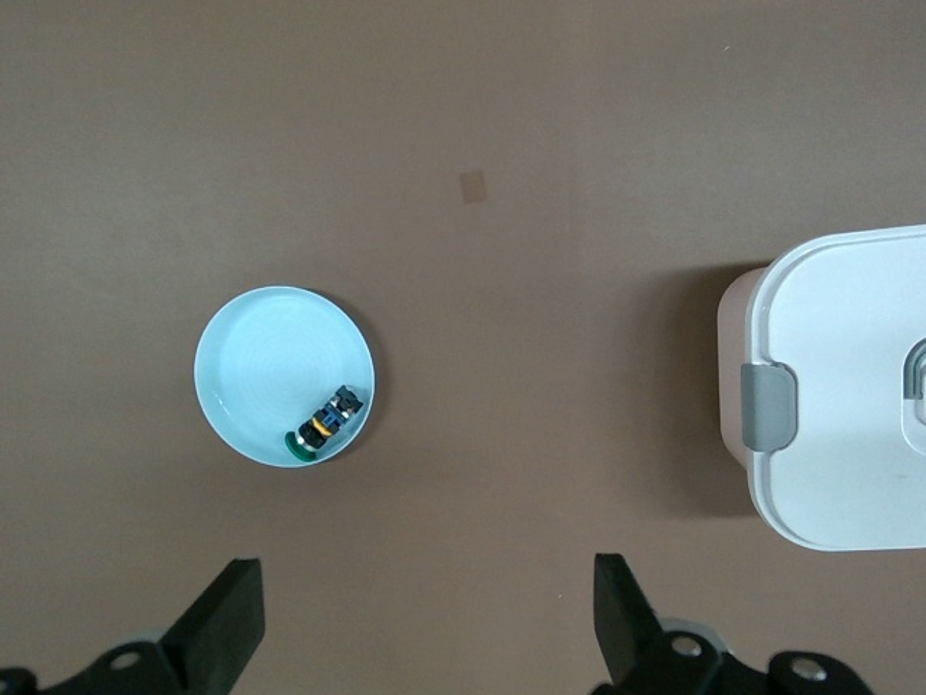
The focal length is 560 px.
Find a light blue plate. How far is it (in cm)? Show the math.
Pixel: (278, 348)
Opposite edges: (194, 377), (374, 377)
Size in the image = 374 − 194 = 180 px
True size ≈ 18.4 cm
Distance from the camera = focal length × true size / size in the image = 560 × 18.4 / 180 = 57.2 cm
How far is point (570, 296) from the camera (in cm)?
55.1
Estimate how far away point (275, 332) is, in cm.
56.9
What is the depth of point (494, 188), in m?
0.540
